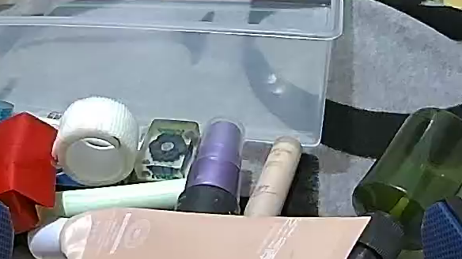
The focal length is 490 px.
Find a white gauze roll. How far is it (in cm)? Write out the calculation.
Pixel: (98, 139)
Endpoints: (57, 133), (138, 151)
Size in the image = √((138 − 57)² + (151 − 133)²) = 83 px
True size ≈ 3.9 cm
Depth = focal length × true size / size in the image = 490 × 3.9 / 83 = 23.0 cm
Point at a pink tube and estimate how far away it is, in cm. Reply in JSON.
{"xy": [217, 242], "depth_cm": 14.2}
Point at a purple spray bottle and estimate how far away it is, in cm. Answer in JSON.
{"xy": [217, 163], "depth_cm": 19.9}
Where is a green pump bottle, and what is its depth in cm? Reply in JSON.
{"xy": [418, 167], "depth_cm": 18.3}
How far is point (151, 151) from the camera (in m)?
0.241
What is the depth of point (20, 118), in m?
0.222
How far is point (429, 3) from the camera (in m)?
0.326
